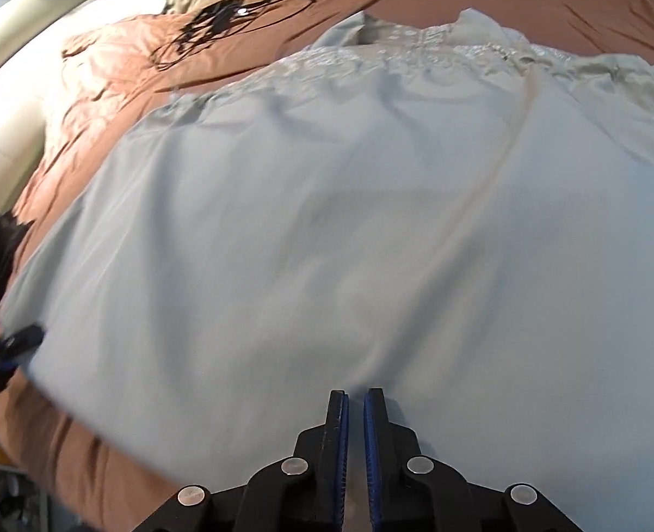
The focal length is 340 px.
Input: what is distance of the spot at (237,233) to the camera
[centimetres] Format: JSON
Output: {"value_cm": 18.2}
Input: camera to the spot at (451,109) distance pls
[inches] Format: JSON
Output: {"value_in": 7.7}
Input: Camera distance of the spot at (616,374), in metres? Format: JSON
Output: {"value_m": 0.080}
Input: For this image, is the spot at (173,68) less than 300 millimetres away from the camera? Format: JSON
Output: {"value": false}
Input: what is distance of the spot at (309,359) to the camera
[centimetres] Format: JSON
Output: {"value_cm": 12.2}
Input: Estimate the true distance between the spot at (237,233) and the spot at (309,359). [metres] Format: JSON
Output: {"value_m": 0.091}
